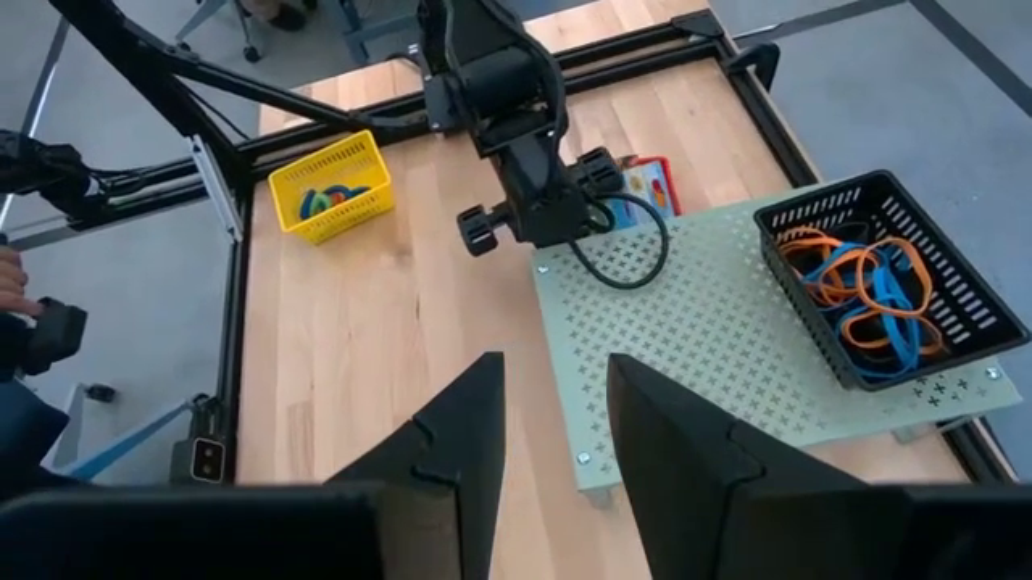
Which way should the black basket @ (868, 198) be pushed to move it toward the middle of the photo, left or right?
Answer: Left.
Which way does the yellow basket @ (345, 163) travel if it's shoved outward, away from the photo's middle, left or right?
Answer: Left.
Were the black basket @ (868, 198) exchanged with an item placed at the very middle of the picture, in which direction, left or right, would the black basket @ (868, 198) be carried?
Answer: Left.
